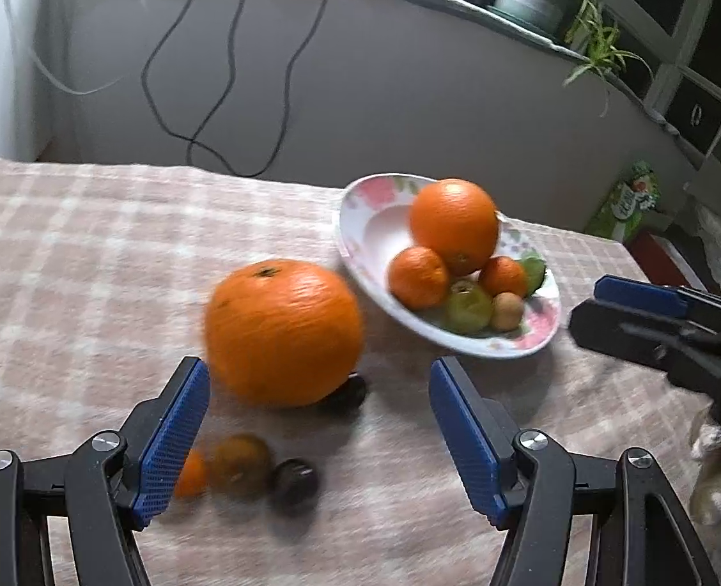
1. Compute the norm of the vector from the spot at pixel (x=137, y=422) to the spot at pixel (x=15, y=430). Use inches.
5 in
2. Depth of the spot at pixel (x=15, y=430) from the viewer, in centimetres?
12 cm
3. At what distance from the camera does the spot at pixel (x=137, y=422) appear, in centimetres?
8 cm
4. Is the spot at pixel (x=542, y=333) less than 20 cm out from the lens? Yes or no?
No
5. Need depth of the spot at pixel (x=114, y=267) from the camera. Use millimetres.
206 mm
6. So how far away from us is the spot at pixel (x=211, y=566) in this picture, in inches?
5 in
